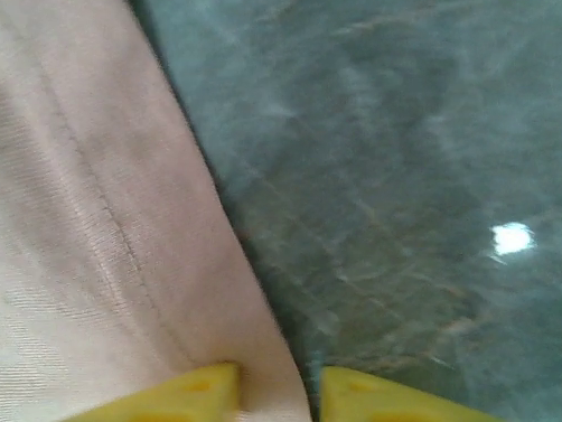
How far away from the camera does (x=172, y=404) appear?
2.79 inches

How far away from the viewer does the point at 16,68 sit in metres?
0.075

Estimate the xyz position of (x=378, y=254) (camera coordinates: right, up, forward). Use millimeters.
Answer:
(17, -8, 77)

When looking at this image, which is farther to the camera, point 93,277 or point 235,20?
point 93,277

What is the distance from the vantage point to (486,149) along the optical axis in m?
0.068

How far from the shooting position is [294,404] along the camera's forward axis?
91 millimetres

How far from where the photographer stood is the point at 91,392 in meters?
0.101

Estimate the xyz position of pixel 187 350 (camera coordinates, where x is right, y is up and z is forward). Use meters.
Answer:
(-0.020, -0.029, 0.091)

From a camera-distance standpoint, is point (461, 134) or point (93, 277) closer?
point (461, 134)

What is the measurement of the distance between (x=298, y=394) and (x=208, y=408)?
2.7cm

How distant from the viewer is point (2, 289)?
0.308ft

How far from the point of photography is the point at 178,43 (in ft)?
0.226

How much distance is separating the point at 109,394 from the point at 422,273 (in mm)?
76

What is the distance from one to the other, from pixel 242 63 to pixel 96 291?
0.055m

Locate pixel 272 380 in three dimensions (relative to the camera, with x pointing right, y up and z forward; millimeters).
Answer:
(-2, -35, 90)

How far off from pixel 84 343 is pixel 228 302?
3.7cm

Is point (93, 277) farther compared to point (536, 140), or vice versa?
point (93, 277)

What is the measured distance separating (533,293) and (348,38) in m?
0.053

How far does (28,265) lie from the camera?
90 mm

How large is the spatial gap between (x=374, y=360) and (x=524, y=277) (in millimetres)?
32

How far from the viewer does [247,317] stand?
86 mm
